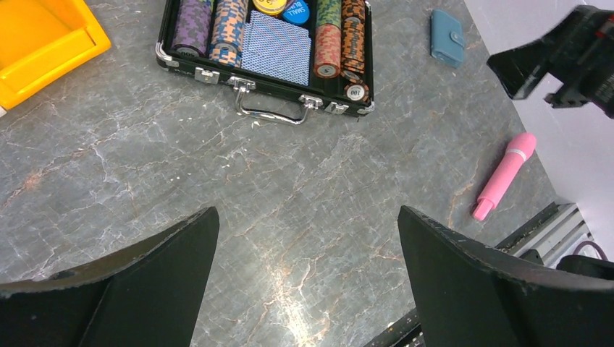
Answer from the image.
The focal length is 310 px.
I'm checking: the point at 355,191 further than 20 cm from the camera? yes
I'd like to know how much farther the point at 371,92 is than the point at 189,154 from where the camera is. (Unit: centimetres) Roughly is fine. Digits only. 10
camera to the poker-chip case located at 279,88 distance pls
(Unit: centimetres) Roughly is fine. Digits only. 41
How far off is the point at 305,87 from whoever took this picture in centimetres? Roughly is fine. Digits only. 42
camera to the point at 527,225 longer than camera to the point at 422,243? yes
